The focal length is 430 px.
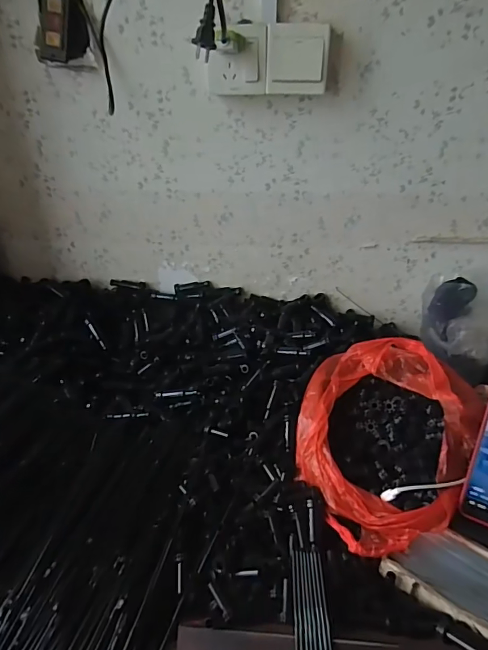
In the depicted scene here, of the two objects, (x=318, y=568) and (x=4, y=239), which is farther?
(x=4, y=239)

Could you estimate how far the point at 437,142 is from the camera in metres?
0.68

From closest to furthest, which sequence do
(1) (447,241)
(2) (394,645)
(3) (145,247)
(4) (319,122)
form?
(2) (394,645) → (4) (319,122) → (1) (447,241) → (3) (145,247)

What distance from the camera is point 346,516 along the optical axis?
1.638ft

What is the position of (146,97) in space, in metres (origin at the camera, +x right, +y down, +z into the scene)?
(-0.157, -0.365, 0.690)

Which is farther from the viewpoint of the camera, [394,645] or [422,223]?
[422,223]

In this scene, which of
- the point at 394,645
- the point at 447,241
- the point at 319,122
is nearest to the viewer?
the point at 394,645

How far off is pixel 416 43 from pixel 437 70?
0.156 feet

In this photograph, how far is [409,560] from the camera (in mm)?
481

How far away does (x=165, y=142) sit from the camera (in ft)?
2.37

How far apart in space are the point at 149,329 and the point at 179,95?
0.39 m

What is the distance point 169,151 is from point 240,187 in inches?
5.24

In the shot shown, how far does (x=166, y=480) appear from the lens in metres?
0.55

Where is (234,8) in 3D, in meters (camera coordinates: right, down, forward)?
(-0.014, -0.450, 0.614)

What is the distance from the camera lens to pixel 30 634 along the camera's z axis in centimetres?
40.0

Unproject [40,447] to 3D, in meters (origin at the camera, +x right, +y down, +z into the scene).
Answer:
(-0.259, 0.156, 0.548)

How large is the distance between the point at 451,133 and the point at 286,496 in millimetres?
589

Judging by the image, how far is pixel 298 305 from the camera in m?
0.80

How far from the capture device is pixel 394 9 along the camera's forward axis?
59.6 cm

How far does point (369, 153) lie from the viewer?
695 mm

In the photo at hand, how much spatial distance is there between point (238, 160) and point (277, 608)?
0.64 metres

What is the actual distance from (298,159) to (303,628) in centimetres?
64.0

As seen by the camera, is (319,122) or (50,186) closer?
(319,122)
